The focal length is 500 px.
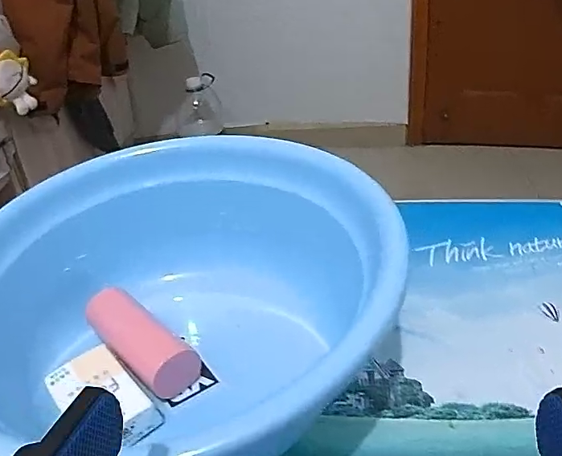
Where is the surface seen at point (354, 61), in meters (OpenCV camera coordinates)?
(0.241, -0.563, 1.586)

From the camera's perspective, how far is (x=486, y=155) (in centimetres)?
163.9

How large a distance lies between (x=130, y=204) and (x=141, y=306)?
0.076 meters

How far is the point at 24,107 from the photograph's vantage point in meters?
0.875

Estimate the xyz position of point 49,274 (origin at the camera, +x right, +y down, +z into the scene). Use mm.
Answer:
(-155, 30, 304)

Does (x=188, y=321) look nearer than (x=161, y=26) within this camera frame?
Yes

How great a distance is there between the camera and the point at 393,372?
10.88 inches

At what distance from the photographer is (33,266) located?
0.967 ft

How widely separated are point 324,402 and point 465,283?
0.693ft

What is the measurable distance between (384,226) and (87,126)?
4.220 feet

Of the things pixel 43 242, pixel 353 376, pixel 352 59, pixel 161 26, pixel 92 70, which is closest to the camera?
pixel 353 376

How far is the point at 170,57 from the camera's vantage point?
5.332 feet

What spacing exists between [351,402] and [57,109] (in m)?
1.019

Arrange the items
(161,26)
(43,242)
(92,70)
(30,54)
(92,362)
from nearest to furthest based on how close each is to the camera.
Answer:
(92,362) < (43,242) < (30,54) < (92,70) < (161,26)

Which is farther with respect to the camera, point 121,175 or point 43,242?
point 121,175

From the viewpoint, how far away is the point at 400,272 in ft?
0.664

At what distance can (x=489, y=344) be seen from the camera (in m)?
0.284

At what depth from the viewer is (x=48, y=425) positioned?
24.0cm

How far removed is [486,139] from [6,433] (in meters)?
1.785

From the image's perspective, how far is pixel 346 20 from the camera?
4.931 feet

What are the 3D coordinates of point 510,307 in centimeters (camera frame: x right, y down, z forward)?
(15.6, 5.4, 31.0)

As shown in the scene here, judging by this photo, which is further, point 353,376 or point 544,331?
point 544,331

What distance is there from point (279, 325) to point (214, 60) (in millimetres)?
1477
